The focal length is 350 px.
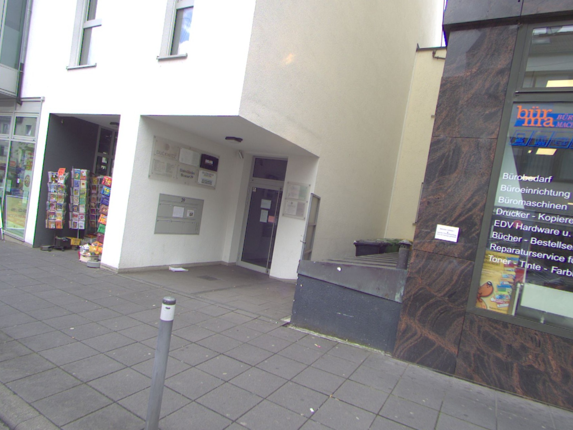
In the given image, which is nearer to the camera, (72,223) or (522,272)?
(522,272)

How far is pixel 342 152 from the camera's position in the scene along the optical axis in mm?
9137

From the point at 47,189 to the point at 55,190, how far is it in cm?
42

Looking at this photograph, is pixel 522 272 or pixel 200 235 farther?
pixel 200 235

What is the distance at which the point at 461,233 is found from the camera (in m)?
3.74

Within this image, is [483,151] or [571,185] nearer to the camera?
[483,151]

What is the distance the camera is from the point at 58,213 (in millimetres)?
8013

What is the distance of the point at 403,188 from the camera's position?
14109mm

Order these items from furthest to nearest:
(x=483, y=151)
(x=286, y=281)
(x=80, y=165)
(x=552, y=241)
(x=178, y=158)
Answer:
(x=80, y=165)
(x=286, y=281)
(x=178, y=158)
(x=483, y=151)
(x=552, y=241)

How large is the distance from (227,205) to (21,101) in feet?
18.9

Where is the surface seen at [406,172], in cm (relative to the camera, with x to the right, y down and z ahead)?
(468, -158, 1409)

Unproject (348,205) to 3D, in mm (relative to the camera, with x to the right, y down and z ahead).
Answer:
(1753, -257, 10164)

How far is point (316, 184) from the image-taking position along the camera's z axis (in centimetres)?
811

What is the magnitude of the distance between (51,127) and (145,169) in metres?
3.30

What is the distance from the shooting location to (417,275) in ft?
12.8

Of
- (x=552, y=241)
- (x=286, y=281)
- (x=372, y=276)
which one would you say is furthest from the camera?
(x=286, y=281)

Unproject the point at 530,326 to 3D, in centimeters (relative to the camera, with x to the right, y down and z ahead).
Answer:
(228, 100, 338)

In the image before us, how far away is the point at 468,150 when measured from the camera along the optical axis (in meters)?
3.75

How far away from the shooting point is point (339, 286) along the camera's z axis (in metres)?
4.42

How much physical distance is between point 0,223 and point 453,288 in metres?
10.5

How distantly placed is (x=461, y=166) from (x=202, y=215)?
5.99 metres

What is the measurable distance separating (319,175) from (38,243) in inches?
270

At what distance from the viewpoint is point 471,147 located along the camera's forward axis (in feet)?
12.3
